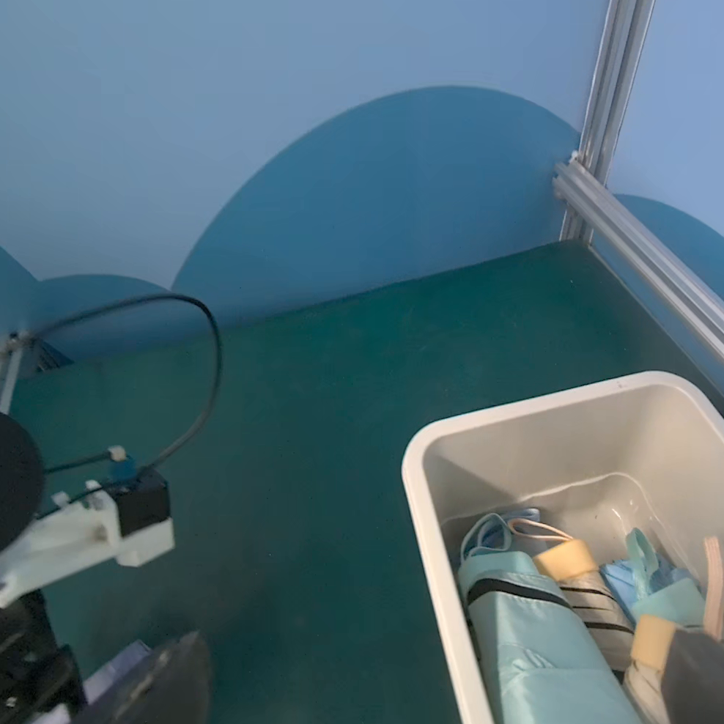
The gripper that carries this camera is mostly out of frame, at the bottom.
Q: Forward distance along the tool axis, fingertips to the storage box @ (601,448)?
A: 25.6cm
Q: Need the left-right offset of the storage box @ (601,448) wrt the fingertips.
A: 12.8cm right
